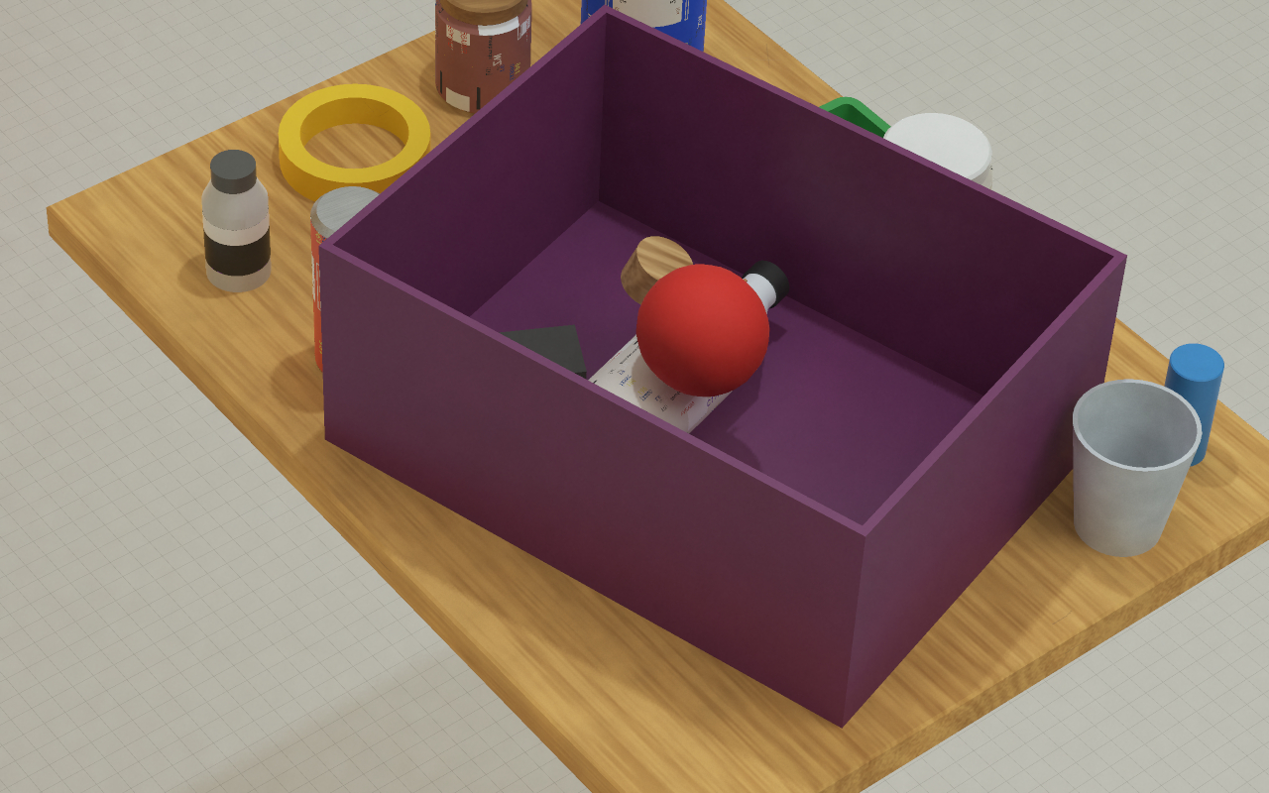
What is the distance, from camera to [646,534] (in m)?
2.175

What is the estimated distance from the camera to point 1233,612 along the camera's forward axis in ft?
11.507

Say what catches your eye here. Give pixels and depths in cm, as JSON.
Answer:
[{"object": "bottle", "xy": [236, 224], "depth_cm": 237.7}, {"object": "cup", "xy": [1129, 463], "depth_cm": 229.9}]

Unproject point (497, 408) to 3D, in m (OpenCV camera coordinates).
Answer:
(-0.084, 0.008, 2.192)

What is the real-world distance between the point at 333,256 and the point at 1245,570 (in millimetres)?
1580

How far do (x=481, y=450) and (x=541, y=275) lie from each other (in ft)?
0.800

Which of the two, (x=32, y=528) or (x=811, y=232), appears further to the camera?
(x=32, y=528)

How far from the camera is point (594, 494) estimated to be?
85.95 inches

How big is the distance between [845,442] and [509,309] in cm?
25.0

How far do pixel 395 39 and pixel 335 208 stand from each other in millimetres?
1821

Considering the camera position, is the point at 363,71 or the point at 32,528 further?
the point at 32,528

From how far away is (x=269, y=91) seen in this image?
4006 mm

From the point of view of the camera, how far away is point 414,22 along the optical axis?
4.103 meters

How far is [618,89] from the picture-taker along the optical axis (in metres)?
2.415

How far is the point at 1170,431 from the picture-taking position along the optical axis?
2268 millimetres

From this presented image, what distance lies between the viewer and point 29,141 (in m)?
3.932

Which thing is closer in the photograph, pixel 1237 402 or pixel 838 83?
pixel 1237 402

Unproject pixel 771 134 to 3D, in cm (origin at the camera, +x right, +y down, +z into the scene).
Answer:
(9.0, -17.1, 235.0)
